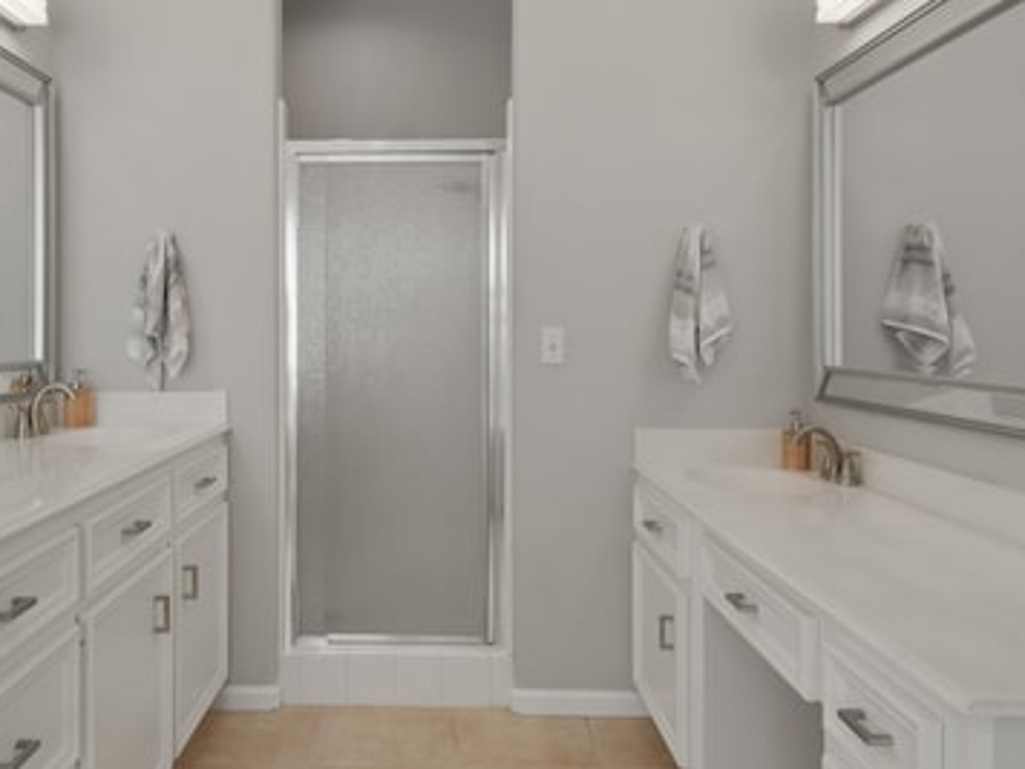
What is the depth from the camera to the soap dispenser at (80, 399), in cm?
267.6
